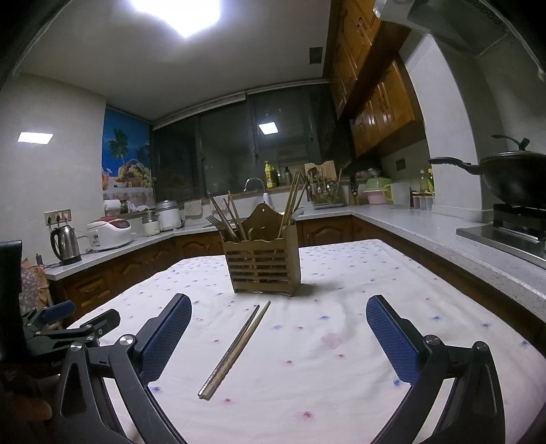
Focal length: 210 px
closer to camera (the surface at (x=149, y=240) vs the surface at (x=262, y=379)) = The surface at (x=262, y=379).
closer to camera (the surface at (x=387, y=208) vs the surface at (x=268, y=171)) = The surface at (x=387, y=208).
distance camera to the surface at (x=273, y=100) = 2.00 meters.
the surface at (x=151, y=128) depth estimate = 2.14 meters.
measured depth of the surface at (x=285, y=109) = 2.01 meters.
